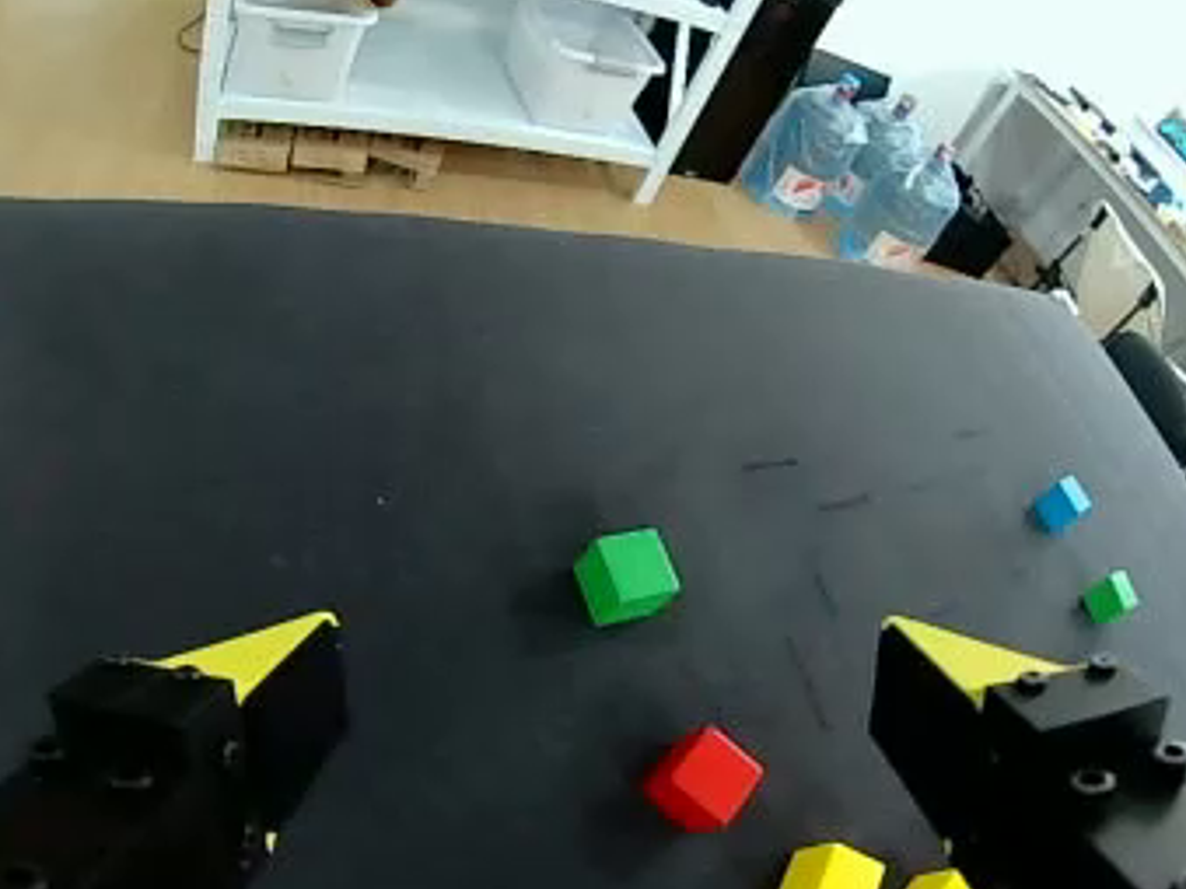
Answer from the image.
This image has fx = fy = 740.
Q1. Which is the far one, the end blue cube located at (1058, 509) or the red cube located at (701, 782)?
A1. The end blue cube.

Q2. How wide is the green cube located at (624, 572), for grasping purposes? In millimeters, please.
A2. 40 millimeters.

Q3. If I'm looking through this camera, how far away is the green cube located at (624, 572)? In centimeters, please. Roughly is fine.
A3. 29 centimeters.

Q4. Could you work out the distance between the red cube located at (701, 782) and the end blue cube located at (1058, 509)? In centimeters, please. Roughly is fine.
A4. 39 centimeters.

